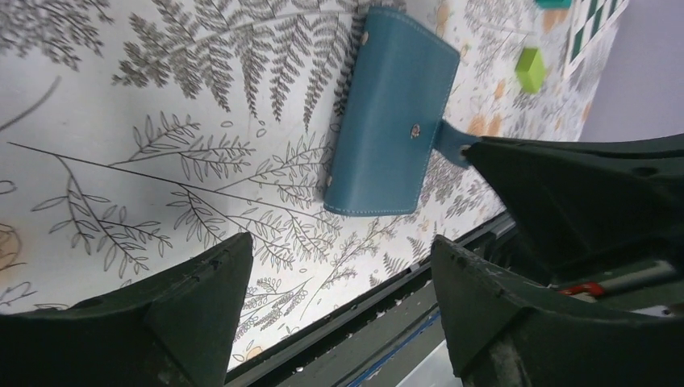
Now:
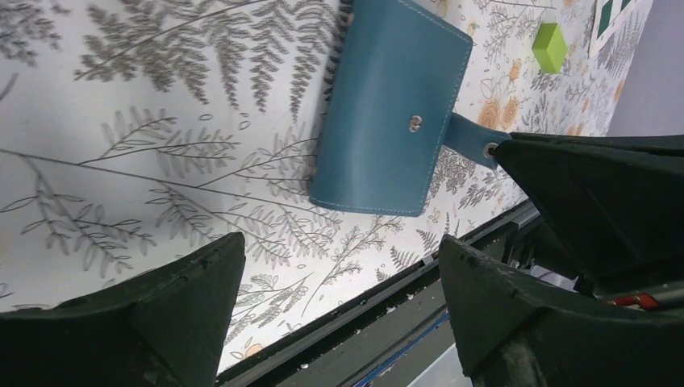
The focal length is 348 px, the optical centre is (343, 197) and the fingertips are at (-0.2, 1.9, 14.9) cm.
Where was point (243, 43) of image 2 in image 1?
[265, 56]
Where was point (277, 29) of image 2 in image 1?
[295, 43]
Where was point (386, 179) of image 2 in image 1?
[388, 188]
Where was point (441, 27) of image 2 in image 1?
[438, 45]
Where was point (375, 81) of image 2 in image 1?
[382, 93]
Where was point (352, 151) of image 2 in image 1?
[359, 158]
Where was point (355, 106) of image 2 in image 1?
[364, 119]
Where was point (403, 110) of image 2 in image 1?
[406, 120]
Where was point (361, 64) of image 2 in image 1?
[371, 78]
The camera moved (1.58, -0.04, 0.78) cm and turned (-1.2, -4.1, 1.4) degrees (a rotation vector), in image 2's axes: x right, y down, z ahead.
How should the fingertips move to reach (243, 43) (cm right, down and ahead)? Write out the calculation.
Match in image 1: (265, 56)
Lens distortion: small
With the camera's turn undone = (265, 56) rotated by (1.2, 4.1, -1.4) degrees = (287, 51)
Disparity in x = 287 − 243 = 44 px
Pixels from centre = 287 − 343 = -56 px
Depth = (focal length × move right − pixels from centre × move ahead) / disparity = (348 × 1.58 − (-56) × 0.78) / 44 = (549.84 − (-43.68)) / 44 = 593.52 / 44 = 13.5 cm
Right of the camera = (x − centre x) × depth / focal length = (243 − 343) × 13.5 / 348 = -3.9 cm
Down from the camera = (y − centre y) × depth / focal length = (43 − 197) × 13.5 / 348 = -6.0 cm
From the fingertips = (right, down, depth) − fingertips = (-3.9, -6.0, 13.5) − (-0.2, 1.9, 14.9) = (-3.7, -7.9, -1.4) cm
If I closed now, would that point be between the fingertips? no
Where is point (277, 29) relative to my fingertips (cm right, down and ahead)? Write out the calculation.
Match in image 1: (295, 43)
Lens distortion: small
With the camera's turn undone = (295, 43) rotated by (1.2, 4.1, -1.4) degrees = (316, 36)
Disparity in x = 316 − 277 = 39 px
Pixels from centre = 316 − 343 = -27 px
Depth = (focal length × move right − pixels from centre × move ahead) / disparity = (348 × 1.58 − (-27) × 0.78) / 39 = (549.84 − (-21.06)) / 39 = 570.9 / 39 = 14.6 cm
Right of the camera = (x − centre x) × depth / focal length = (277 − 343) × 14.6 / 348 = -2.8 cm
Down from the camera = (y − centre y) × depth / focal length = (29 − 197) × 14.6 / 348 = -7.0 cm
From the fingertips = (right, down, depth) − fingertips = (-2.8, -7.0, 14.6) − (-0.2, 1.9, 14.9) = (-2.6, -8.9, -0.3) cm
If I closed now, would that point be between the fingertips? no
